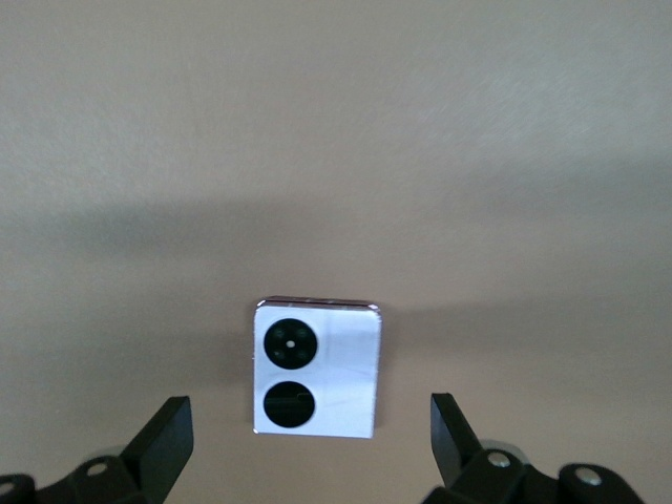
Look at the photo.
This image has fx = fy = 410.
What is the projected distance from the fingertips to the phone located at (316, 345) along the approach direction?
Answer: ~66 mm
